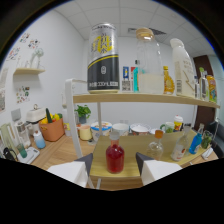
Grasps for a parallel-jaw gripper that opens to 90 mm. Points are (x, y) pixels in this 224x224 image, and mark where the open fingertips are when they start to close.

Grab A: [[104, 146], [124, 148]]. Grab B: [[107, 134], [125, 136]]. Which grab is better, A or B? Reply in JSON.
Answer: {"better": "A", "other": "misses"}

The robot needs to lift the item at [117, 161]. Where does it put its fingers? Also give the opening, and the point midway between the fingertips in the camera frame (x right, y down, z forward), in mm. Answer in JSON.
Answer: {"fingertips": [[104, 148], [125, 148]], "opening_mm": 39, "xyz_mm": [5, 67, 155]}

